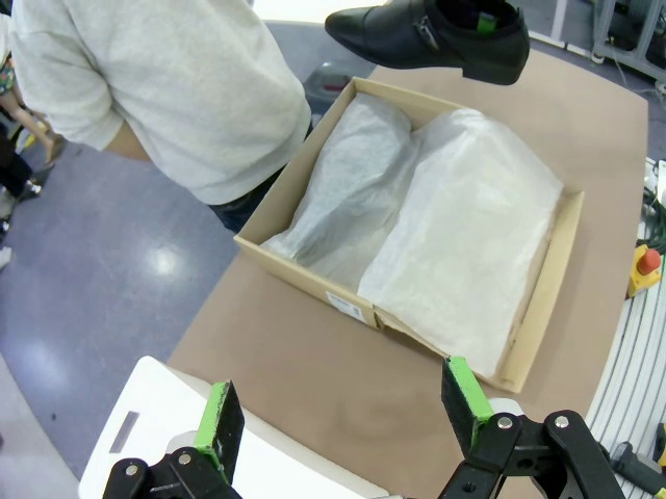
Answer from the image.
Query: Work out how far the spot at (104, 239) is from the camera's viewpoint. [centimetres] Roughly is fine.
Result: About 199 cm from the camera.
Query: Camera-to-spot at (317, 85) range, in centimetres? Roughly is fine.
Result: The camera is 145 cm from the spot at (317, 85).
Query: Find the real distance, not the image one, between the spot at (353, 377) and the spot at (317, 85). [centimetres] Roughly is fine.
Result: My estimate is 129 cm.
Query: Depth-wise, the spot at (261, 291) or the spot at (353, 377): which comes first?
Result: The nearer one is the spot at (353, 377).
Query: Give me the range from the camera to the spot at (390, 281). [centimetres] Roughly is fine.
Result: About 43 cm from the camera.
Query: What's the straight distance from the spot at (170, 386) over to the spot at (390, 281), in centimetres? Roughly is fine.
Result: About 29 cm.
